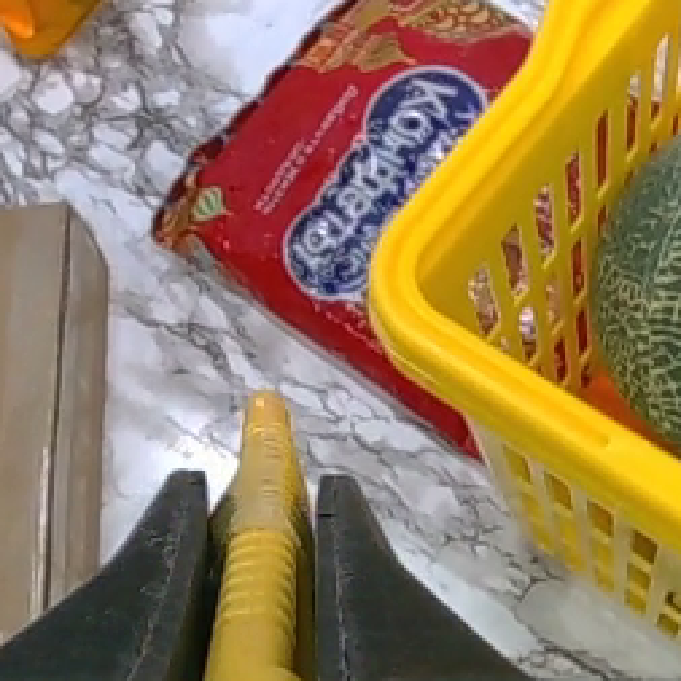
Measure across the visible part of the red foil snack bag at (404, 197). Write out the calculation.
True size ≈ 18.7 cm
Opposite edges: (309, 337), (521, 26)
Apparent size = √((521 - 309)² + (337 - 26)²) = 376 px
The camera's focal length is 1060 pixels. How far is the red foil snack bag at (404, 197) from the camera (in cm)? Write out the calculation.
Distance from the camera = focal length × true size / apparent size = 1060 × 18.7 / 376 = 52.7 cm
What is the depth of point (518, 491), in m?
0.376
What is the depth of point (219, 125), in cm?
59.2
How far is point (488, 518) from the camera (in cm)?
47.8
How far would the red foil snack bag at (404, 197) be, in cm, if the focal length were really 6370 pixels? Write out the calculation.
Distance from the camera = focal length × true size / apparent size = 6370 × 18.7 / 376 = 316.8 cm
